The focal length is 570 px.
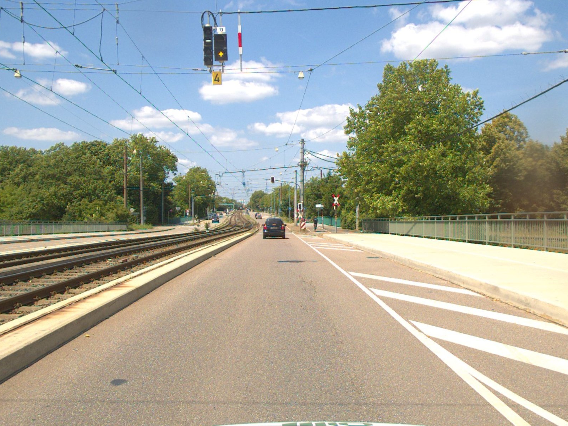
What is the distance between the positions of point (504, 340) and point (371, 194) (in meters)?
41.3

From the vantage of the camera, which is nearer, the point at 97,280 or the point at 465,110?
the point at 97,280

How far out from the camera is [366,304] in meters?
9.70

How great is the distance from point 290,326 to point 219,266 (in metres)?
8.98

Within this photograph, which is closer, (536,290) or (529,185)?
(536,290)

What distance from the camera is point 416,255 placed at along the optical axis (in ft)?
60.0

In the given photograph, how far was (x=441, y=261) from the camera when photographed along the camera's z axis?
15.7 m

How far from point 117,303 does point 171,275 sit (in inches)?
178

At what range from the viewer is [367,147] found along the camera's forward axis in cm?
4908

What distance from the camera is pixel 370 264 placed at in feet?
58.5

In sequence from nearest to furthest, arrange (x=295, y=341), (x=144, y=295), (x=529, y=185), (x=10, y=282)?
(x=295, y=341), (x=144, y=295), (x=10, y=282), (x=529, y=185)

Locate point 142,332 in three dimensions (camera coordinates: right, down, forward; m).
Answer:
(-1.81, 1.45, 7.38)

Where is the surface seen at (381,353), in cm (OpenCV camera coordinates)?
(108, 148, 632)

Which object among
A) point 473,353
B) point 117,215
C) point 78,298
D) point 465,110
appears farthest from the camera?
point 117,215

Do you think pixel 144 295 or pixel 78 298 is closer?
pixel 78 298

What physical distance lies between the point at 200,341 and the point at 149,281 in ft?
15.1

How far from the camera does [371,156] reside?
50.8 m

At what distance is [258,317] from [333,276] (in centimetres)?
612

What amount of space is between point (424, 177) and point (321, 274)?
1244 inches

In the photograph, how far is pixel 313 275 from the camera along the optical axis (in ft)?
47.4

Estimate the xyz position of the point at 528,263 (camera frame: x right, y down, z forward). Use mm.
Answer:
(6088, 1192, 14119)

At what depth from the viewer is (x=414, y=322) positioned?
818 centimetres

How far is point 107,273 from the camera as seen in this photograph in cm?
1295
